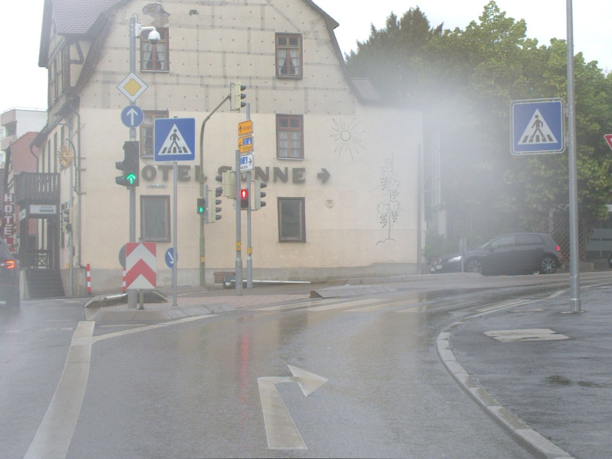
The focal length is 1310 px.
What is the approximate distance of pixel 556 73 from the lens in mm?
51463

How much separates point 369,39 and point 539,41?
1117 cm

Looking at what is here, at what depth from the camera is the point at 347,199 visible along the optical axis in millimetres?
48682

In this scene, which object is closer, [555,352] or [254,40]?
[555,352]

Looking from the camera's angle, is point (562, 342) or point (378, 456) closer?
point (378, 456)

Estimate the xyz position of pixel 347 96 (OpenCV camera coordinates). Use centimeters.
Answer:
(156, -493, 4886)

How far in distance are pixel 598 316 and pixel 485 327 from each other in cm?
208

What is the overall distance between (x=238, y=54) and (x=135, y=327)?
30.0 meters

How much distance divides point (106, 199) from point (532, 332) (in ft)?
103

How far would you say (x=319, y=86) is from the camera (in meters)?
48.6

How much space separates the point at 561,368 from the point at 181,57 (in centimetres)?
3581

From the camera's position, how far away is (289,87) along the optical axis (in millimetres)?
48255

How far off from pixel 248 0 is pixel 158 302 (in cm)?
2376

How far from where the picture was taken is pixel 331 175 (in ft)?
159

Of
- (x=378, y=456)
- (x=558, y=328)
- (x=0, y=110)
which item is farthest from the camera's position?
(x=0, y=110)

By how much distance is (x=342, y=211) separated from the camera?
48599mm

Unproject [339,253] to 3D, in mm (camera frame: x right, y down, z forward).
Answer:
(1227, 894, 48455)

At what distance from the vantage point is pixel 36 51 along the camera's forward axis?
22.6 m

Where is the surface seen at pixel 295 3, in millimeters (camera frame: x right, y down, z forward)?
(-390, -8293, 48444)

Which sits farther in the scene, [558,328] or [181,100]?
[181,100]

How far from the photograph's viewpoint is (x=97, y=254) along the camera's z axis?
4591 centimetres

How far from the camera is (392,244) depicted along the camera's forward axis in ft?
161

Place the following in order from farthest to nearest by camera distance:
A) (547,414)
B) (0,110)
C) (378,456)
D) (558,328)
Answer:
1. (0,110)
2. (558,328)
3. (547,414)
4. (378,456)
